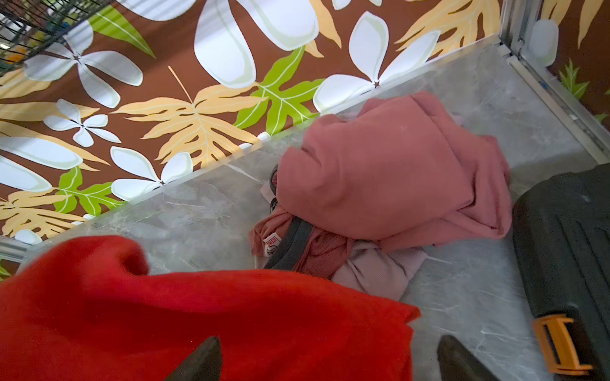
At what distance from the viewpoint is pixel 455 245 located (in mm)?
272

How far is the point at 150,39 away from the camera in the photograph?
390 millimetres

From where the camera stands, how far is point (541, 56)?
380 millimetres

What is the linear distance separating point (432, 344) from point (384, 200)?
0.469 feet

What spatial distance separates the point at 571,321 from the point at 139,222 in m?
0.660

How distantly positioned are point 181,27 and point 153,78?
0.096 metres

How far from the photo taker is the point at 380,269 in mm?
278

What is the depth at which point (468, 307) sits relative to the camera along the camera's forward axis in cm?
24.1

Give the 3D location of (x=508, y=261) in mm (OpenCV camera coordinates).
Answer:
(209, 68, 244)

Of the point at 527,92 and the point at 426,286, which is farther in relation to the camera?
the point at 527,92

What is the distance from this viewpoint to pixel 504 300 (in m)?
0.231

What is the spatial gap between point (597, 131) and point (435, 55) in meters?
0.249

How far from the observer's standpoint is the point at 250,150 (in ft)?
1.718

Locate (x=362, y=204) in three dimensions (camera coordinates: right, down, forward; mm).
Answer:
(64, 15, 276)

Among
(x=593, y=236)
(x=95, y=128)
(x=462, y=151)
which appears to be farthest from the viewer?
(x=95, y=128)

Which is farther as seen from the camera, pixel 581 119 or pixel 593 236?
pixel 581 119

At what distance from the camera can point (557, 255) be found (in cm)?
17.8

